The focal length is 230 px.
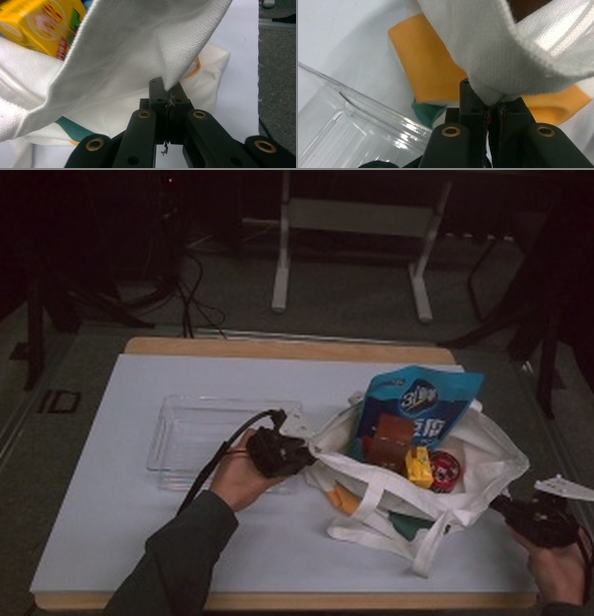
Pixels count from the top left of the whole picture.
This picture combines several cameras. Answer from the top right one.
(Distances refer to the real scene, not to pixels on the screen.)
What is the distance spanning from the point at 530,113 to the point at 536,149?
0.017 metres

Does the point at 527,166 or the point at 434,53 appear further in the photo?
the point at 434,53

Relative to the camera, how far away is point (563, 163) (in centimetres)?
5.7

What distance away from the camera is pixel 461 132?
2.93 inches

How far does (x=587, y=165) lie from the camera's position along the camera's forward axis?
2.20 inches

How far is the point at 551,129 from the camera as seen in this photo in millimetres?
73

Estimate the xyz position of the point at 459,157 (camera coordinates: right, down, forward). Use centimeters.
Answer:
(0.4, 2.1, 6.2)

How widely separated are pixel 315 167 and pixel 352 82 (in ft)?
0.269

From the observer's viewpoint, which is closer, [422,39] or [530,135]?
[530,135]

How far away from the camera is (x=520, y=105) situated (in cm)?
8.5

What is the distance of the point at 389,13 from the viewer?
0.275m

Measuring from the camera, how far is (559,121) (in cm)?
17.4

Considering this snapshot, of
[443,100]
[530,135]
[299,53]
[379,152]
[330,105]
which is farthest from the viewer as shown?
[299,53]

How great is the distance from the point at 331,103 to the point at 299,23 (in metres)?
0.123

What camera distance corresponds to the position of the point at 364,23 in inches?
10.67

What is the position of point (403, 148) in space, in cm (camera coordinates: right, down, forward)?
(-3.6, 5.6, 19.6)

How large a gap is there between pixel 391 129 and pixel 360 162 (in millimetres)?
35
